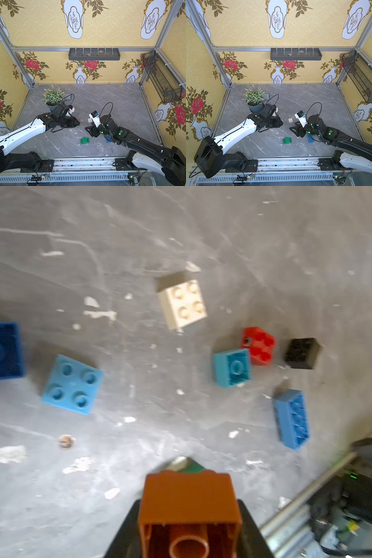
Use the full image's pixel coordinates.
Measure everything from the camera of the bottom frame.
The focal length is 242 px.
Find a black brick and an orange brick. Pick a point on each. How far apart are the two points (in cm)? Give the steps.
Black brick: at (302, 352), depth ≈ 29.5 cm
Orange brick: at (189, 526), depth ≈ 7.9 cm
Offset across the image ≈ 16.1 cm
Depth offset = 29.5 - 7.9 = 21.6 cm
Distance = √(offset across the image² + depth offset²) = √(16.1² + 21.6²) = 26.9 cm
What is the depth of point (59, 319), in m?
0.176
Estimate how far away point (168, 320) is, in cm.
21.6
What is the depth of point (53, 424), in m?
0.178
